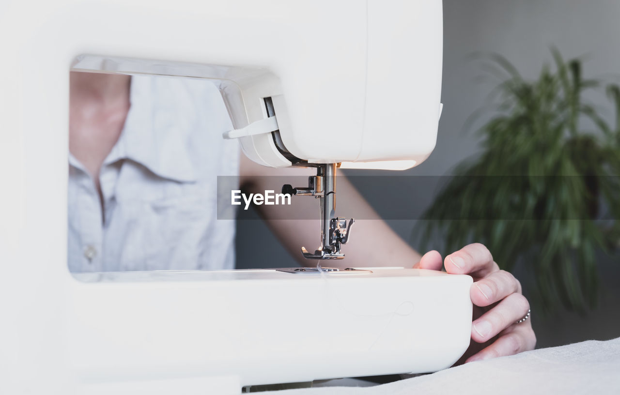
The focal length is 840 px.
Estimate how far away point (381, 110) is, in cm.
48.3
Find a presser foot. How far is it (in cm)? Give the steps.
Pixel: (321, 254)
Edges: (301, 252), (344, 256)
Size in the image = √((344 − 301)² + (256 − 252)²) = 43 px
Actual size ≈ 2.6 cm
Distance from the camera = focal length × actual size / size in the image = 840 × 2.6 / 43 = 50.8 cm
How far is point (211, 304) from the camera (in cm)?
44.8
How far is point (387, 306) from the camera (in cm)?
47.3
